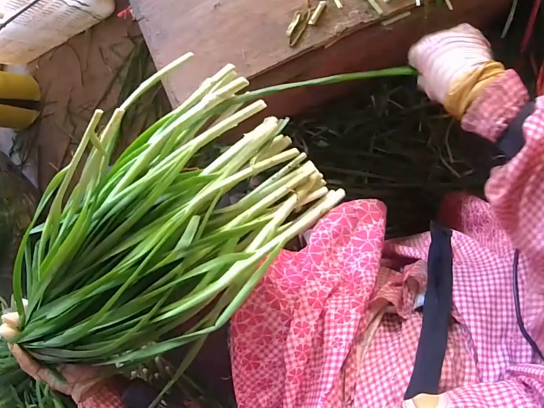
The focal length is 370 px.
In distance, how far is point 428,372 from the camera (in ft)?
0.91

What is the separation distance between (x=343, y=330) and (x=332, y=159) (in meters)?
0.37

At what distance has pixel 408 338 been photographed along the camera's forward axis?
31.6 centimetres

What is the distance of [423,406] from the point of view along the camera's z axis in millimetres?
217

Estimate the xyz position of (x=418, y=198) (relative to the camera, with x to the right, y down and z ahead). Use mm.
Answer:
(262, -5, 617)

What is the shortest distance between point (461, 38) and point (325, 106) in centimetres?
39.1

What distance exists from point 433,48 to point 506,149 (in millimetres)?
118

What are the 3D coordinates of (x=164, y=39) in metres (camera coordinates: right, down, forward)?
(-0.142, -0.218, 0.435)

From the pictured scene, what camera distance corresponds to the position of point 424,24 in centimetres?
39.2

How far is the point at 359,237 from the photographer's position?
16.61 inches

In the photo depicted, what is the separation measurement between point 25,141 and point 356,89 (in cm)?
90.6

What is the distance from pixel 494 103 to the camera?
248 mm

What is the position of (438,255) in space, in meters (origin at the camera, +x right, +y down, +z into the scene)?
(0.181, 0.059, 0.368)

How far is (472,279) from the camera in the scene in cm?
33.3

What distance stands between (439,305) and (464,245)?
10.5 centimetres

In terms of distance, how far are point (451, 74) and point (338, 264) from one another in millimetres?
229

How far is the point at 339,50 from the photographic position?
0.42 meters

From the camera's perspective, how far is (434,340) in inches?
11.66
